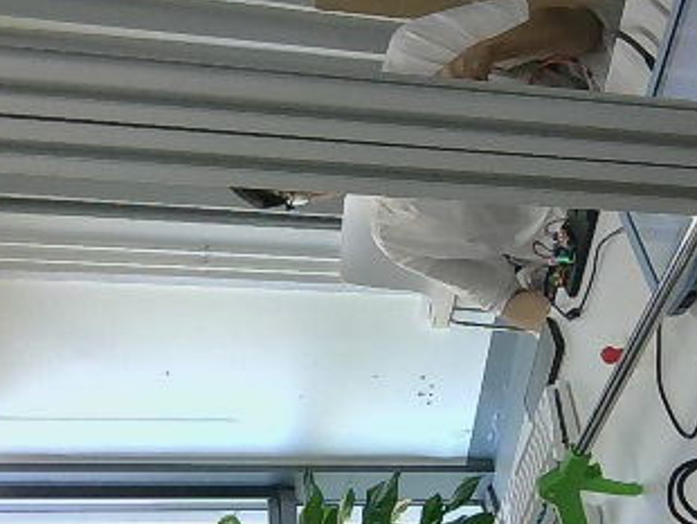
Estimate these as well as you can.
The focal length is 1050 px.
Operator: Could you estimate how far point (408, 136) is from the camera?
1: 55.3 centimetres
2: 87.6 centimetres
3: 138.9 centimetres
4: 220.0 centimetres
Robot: 1
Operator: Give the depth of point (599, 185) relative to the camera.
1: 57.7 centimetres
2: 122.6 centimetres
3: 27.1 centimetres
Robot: 1
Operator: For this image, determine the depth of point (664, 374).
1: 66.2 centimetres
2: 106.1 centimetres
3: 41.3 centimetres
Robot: 2
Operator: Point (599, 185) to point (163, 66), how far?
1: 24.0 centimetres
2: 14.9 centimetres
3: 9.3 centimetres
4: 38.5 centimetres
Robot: 1
